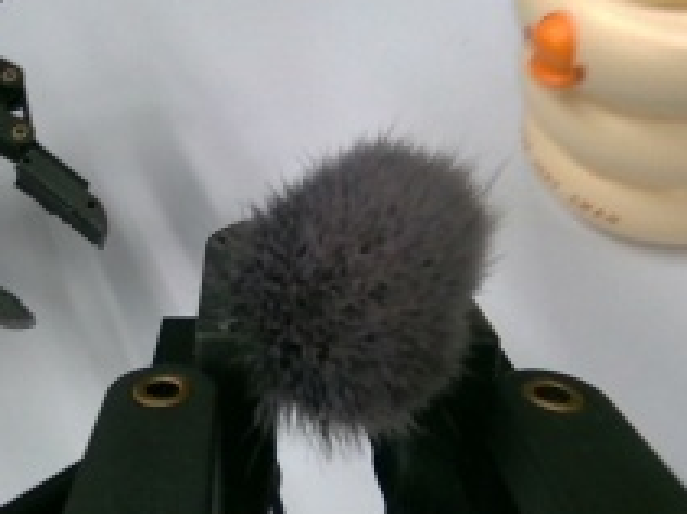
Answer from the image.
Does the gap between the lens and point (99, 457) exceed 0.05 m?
yes
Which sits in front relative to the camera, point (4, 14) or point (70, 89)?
point (70, 89)
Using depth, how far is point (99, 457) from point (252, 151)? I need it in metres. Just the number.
0.288
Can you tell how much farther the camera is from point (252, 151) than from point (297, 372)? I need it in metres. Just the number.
0.265
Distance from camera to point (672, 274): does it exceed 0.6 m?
no
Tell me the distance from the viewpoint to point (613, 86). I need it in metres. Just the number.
0.204
